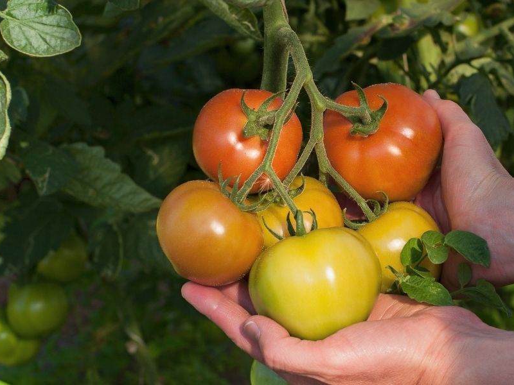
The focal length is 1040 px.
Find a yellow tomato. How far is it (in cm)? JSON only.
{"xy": [397, 236], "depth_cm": 63.2}
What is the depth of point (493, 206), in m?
0.661
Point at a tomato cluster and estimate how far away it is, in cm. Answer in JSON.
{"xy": [314, 233], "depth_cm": 58.9}
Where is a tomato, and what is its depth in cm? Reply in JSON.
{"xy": [316, 281], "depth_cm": 57.4}
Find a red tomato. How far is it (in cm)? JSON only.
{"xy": [385, 146], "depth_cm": 63.7}
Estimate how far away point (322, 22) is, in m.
0.848
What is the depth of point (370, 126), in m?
0.627
